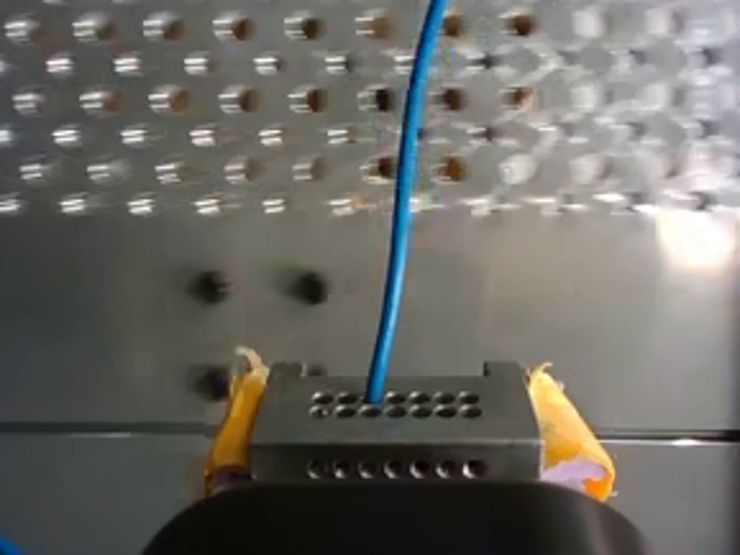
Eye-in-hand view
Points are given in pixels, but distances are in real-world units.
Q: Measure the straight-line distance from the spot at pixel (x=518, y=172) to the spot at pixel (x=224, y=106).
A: 8.7 centimetres
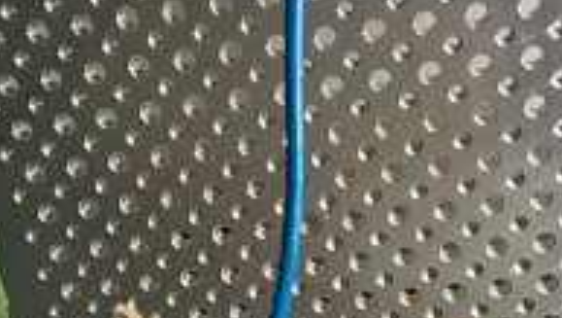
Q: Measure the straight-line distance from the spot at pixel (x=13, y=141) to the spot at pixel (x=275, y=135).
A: 11.8 centimetres
